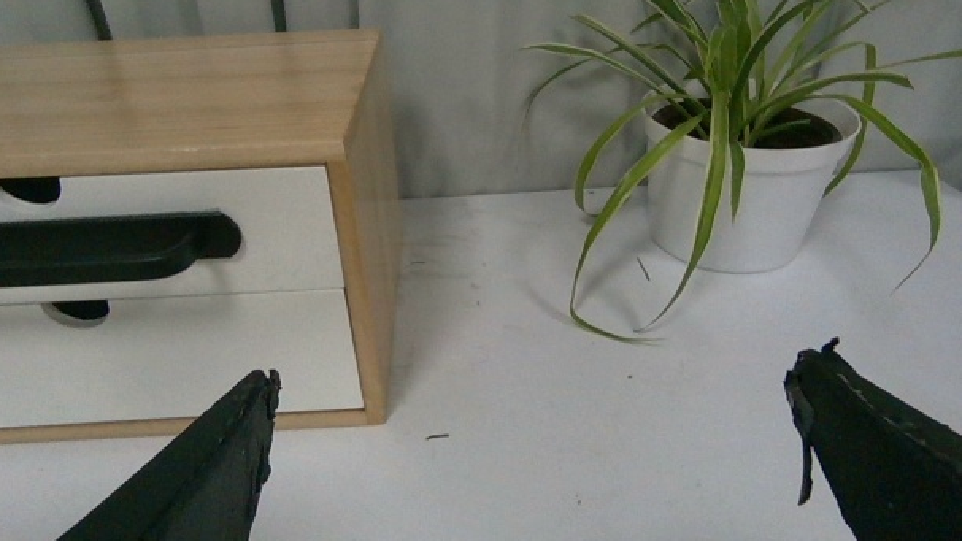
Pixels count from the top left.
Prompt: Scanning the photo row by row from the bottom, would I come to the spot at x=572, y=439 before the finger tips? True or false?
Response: True.

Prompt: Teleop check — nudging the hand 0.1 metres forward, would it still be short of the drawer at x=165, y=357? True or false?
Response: true

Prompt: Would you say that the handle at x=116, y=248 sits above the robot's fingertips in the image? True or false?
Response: True.

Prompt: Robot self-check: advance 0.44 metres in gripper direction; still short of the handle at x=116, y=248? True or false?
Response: false

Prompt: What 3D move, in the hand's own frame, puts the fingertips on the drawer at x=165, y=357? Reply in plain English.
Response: It's 0.191 metres to the left, 0.199 metres down and 0.228 metres forward.

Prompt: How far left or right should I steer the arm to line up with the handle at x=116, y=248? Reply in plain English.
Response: Probably 0.186 metres to the left.

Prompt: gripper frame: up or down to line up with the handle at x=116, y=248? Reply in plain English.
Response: For pointing at the handle at x=116, y=248, the required vertical shift in the gripper's own frame is down.

